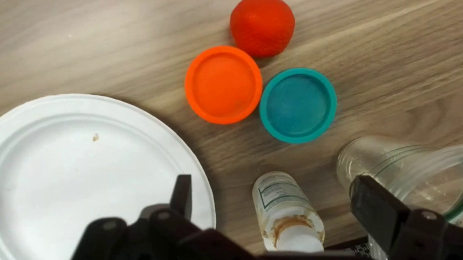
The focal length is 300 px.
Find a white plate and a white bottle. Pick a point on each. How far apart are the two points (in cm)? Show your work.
White plate: pixel (77, 160), depth ≈ 26.7 cm
White bottle: pixel (291, 223), depth ≈ 19.3 cm
Gap in the image plane ≈ 17.5 cm
Depth gap = 26.7 - 19.3 = 7.4 cm
Distance = sqrt(gap in the image plane^2 + depth gap^2) = sqrt(17.5^2 + 7.4^2) = 19.0 cm
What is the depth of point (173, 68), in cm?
24.8
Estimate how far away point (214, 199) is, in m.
0.278
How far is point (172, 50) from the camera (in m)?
0.244
